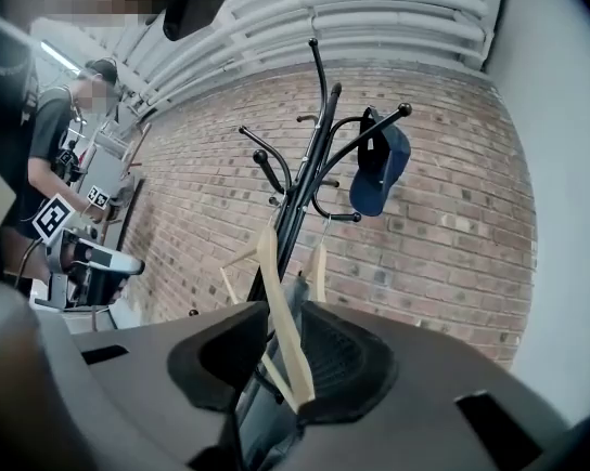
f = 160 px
### Length of the straight line joining the black metal coat rack near column 309, row 174 and pixel column 218, row 89? I need it in inches. Just the number.
66.0

### Which is closer to the camera if you compare the black metal coat rack near column 309, row 174 and pixel column 218, row 89?
black metal coat rack near column 309, row 174

### whats closer to the camera pixel column 400, row 166 or pixel column 421, row 165
pixel column 400, row 166

### What's the range from the camera to pixel column 203, row 204? I need it in inches. Just the number.
32.0

### Which sits in front relative to the camera, pixel column 376, row 240 or pixel column 161, row 133?
pixel column 376, row 240

